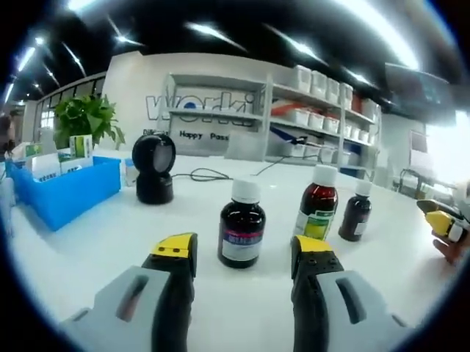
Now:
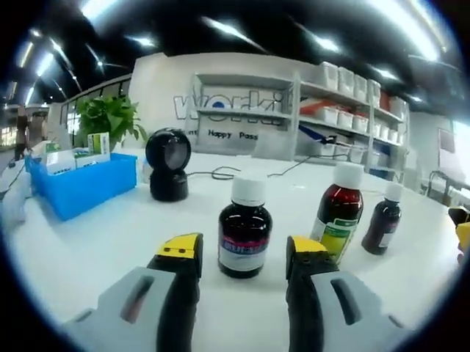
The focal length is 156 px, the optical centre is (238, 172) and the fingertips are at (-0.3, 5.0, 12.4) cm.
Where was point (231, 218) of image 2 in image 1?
[232, 215]
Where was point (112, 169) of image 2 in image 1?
[97, 173]
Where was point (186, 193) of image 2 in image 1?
[172, 195]
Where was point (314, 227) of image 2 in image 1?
[298, 219]
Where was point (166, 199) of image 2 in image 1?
[153, 202]
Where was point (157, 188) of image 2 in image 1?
[144, 191]
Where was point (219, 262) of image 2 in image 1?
[220, 254]
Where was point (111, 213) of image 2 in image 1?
[100, 219]
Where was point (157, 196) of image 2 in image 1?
[144, 199]
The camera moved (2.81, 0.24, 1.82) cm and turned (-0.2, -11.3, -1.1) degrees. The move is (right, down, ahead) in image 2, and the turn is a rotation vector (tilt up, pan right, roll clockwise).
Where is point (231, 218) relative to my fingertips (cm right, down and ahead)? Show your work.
Same point in image 1: (232, 215)
Lens distortion: small
With the camera's turn undone = (232, 215) rotated by (0.2, 11.3, 1.1) degrees = (262, 215)
Parallax in x = 262 - 231 = 31 px
Pixels from centre = 262 - 238 = 24 px
Depth = (focal length * move right - pixels from centre * move ahead) / parallax = (156 * 2.81 - 24 * 1.82) / 31 = (438.36 - 43.68) / 31 = 394.68 / 31 = 12.7 cm
Right of the camera ≈ -0.6 cm
Down from the camera ≈ 4.0 cm
From the fingertips = (right, down, depth) - fingertips = (-0.6, 4.0, 12.7) - (-0.3, 5.0, 12.4) = (-0.3, -1.0, 0.3) cm
Between the fingers? maybe
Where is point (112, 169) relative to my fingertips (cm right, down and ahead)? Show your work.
Same point in image 1: (97, 173)
Lens distortion: too large to triangulate
Depth by eye ≈ 22.7 cm
Right of the camera ≈ -24.4 cm
Down from the camera ≈ -0.6 cm
From the fingertips = (right, down, depth) - fingertips = (-24.4, -0.6, 22.7) - (-0.3, 5.0, 12.4) = (-24.1, -5.6, 10.3) cm
Between the fingers? no
